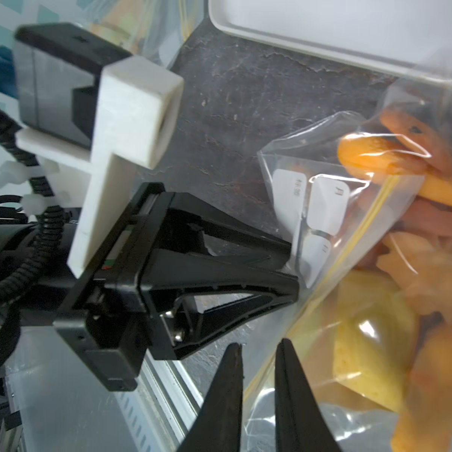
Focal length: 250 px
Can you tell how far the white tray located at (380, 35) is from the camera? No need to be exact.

about 15cm

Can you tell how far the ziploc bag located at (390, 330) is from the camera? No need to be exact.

about 11cm

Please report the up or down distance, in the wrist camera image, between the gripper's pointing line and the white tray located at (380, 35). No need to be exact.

up by 11cm

